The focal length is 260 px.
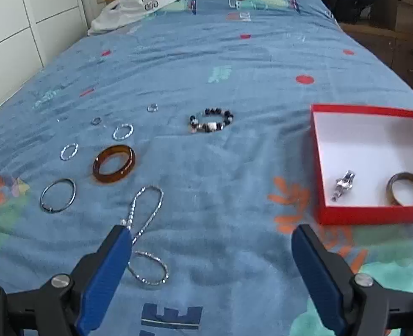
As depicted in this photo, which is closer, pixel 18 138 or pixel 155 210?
pixel 155 210

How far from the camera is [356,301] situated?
64mm

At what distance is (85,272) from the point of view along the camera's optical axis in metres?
0.079

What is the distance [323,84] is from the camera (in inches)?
20.23

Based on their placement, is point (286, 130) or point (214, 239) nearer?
point (214, 239)

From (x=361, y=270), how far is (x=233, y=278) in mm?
136

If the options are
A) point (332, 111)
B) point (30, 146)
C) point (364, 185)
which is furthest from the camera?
point (30, 146)

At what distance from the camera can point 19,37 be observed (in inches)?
43.67

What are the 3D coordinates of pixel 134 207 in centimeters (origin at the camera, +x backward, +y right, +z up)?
(-33.1, -9.4, -5.2)

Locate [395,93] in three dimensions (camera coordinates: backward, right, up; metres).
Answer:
(-0.466, 0.434, 0.168)

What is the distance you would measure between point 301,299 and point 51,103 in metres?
0.730

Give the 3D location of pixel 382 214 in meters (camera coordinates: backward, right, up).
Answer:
(-0.244, 0.199, -0.055)

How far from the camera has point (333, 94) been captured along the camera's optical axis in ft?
1.558

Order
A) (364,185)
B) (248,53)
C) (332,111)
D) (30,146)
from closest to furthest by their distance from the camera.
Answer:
1. (364,185)
2. (332,111)
3. (30,146)
4. (248,53)

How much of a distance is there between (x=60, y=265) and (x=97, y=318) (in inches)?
10.41

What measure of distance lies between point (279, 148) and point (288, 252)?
0.170 meters

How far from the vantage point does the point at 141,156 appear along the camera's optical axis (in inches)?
15.80

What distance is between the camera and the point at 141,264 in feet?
0.894

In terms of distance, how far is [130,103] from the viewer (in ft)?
1.761

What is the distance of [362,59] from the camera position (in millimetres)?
640

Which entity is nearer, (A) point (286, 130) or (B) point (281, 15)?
(A) point (286, 130)

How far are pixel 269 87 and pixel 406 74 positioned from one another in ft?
5.078

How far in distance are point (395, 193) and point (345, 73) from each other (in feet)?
1.290
